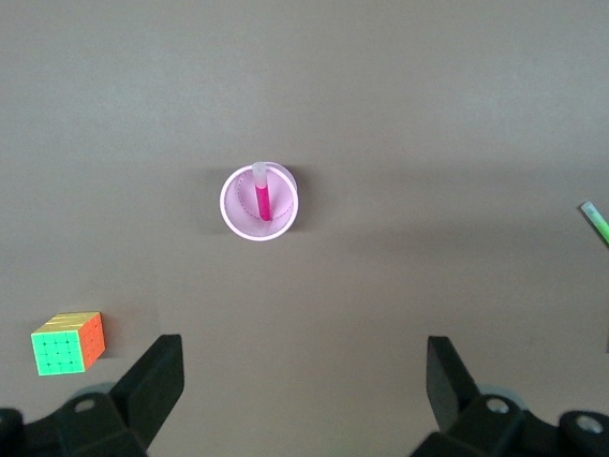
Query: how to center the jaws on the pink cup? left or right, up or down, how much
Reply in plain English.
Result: To line the gripper up with the pink cup, it should move 113 mm left and 42 mm up.
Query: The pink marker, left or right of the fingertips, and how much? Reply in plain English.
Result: To be in line with the pink marker, the fingertips should slide 71 mm left.
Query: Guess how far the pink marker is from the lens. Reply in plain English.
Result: The camera depth at the pink marker is 459 mm.
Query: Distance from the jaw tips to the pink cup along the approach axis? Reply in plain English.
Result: Measured along the approach axis, the fingertips are short of the pink cup by 389 mm.
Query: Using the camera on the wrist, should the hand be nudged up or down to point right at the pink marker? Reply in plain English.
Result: To be aimed dead at the pink marker, I should move in my camera view up.
